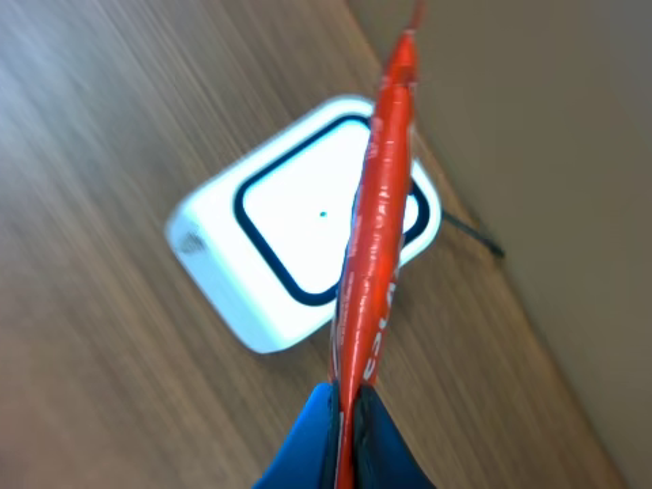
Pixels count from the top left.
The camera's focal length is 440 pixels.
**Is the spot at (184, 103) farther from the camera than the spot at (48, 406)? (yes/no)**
Yes

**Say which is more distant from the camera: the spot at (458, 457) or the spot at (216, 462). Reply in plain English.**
Probably the spot at (458, 457).

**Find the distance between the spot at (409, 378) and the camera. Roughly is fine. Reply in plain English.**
Roughly 31cm.

